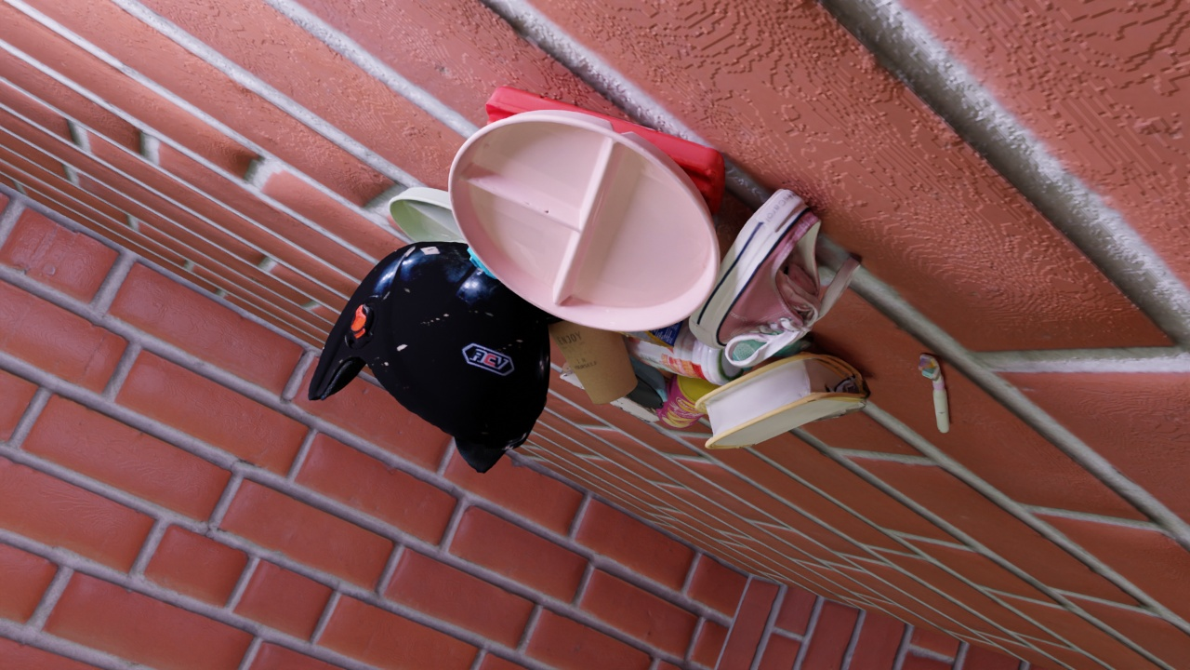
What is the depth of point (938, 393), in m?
0.869
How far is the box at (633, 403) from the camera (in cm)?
130.0
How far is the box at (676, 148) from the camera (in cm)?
70.8
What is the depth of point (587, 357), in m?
0.960
